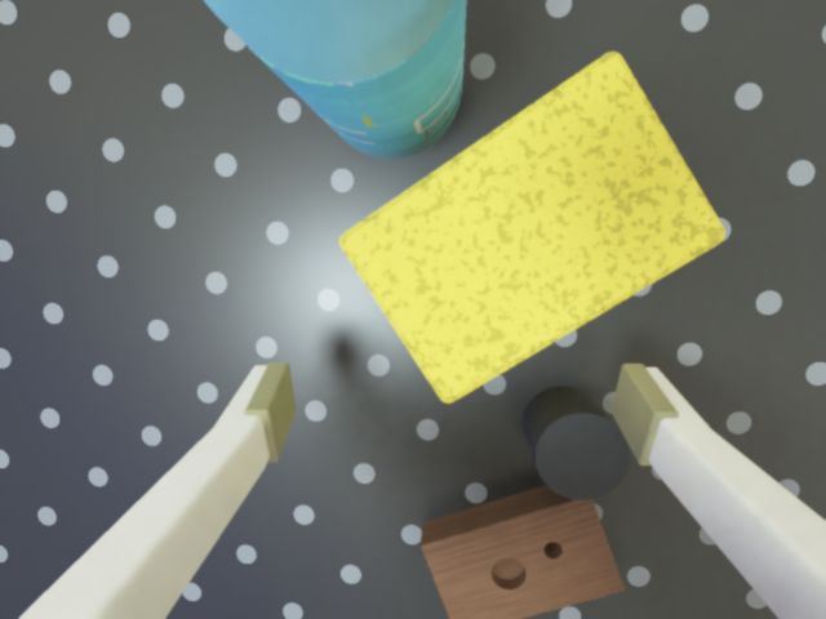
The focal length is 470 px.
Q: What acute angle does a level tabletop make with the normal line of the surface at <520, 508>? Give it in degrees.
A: roughly 1 deg
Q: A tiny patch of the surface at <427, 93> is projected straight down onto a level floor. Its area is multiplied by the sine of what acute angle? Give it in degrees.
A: roughly 0 deg
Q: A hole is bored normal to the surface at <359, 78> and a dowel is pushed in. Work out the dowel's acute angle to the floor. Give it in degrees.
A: roughly 1 deg
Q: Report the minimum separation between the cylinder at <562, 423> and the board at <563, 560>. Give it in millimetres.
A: roughly 7 mm
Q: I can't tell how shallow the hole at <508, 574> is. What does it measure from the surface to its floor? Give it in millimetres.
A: roughly 6 mm
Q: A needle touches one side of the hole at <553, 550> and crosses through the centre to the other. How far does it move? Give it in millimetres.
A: roughly 7 mm
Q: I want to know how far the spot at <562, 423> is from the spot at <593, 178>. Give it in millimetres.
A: roughly 76 mm
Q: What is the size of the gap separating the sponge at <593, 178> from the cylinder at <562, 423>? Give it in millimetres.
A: roughly 24 mm
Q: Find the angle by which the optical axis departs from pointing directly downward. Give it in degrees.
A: roughly 9 deg
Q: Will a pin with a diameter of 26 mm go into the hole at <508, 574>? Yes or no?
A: no
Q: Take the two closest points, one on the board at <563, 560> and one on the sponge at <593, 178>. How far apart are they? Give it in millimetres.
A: roughly 55 mm
